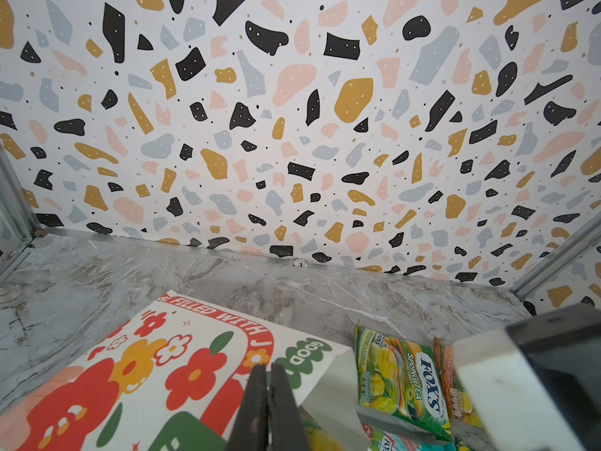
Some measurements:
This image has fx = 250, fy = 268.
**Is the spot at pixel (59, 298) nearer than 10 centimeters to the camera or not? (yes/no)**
no

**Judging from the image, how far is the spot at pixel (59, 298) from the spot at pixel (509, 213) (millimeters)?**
889 millimeters

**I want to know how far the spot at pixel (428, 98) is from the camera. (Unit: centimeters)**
44.2 centimeters

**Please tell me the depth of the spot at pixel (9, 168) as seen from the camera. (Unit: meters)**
0.391 meters

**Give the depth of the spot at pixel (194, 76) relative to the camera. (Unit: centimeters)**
36.8 centimeters

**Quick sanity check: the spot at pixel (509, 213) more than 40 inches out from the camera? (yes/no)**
no

